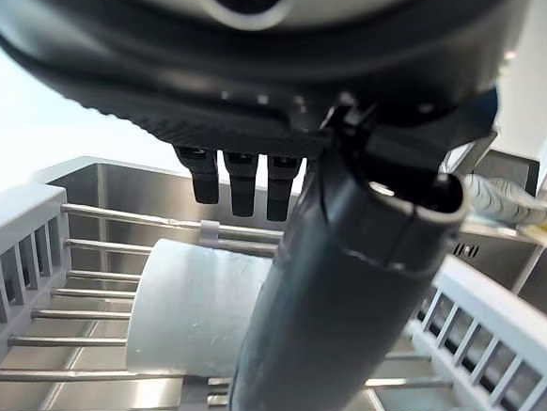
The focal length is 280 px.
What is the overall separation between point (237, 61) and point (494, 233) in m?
0.572

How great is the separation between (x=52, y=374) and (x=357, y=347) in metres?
0.152

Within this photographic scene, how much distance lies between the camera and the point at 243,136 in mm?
73

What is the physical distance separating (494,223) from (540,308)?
18.3 centimetres

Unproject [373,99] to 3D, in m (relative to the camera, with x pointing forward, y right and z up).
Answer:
(0.054, 0.019, 0.020)

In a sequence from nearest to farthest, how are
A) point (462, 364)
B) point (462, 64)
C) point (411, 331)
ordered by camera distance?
point (462, 64) → point (462, 364) → point (411, 331)

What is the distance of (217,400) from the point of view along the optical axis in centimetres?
12.0

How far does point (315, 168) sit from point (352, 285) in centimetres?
2.7

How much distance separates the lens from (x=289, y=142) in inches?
2.82

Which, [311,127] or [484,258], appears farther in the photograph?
[484,258]

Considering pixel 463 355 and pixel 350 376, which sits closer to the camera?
pixel 350 376

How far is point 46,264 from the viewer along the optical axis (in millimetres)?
195

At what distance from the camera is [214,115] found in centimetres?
6.3

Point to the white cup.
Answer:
(197, 309)

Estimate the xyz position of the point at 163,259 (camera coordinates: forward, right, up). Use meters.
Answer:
(0.130, -0.049, -0.024)

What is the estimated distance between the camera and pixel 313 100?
5.5 centimetres

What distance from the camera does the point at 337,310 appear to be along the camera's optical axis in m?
0.060

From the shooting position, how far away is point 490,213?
0.570 meters
